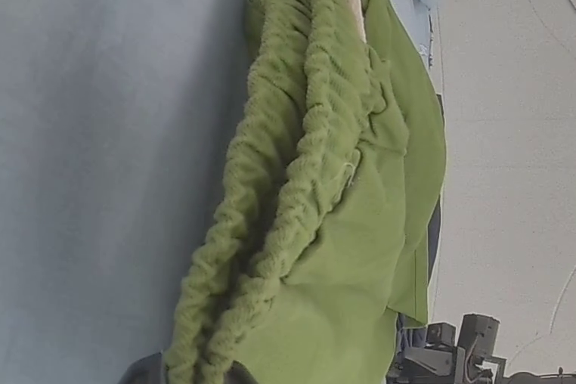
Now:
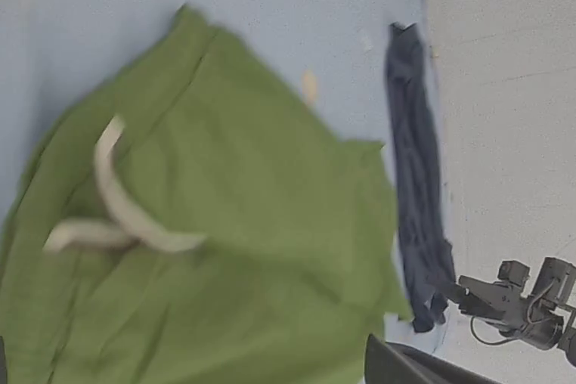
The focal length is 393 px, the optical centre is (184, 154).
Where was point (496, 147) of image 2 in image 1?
[477, 232]
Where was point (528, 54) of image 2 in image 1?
[524, 143]
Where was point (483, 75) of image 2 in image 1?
[475, 156]
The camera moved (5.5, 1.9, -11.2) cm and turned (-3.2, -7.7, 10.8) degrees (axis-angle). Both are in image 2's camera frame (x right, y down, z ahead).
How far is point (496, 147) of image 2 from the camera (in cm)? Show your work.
In image 1: (477, 232)
Lens distortion: too large to triangulate
Estimated depth ≈ 82.7 cm
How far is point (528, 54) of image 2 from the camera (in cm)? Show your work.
In image 1: (524, 143)
Lens distortion: too large to triangulate
Estimated depth ≈ 78.7 cm
